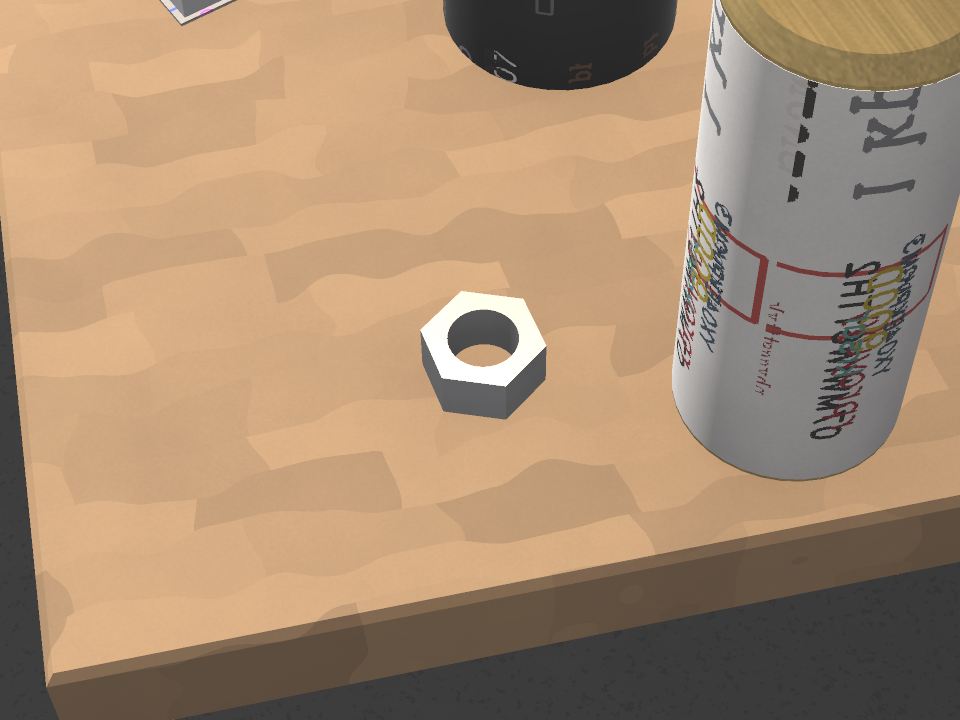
From the look of it, the nut at pixel (479,328) is 18.5 in from the camera.
Measured from the camera, pixel (1,590) is 49.9 in away.
The z-distance from the camera to pixel (913,509) is 17.6 in.
In this image, the depth of pixel (559,29) is roughly 19.6 in.
The camera's distance to pixel (650,426) comes out to 18.1 in.
The depth of pixel (453,326) is 18.2 in.
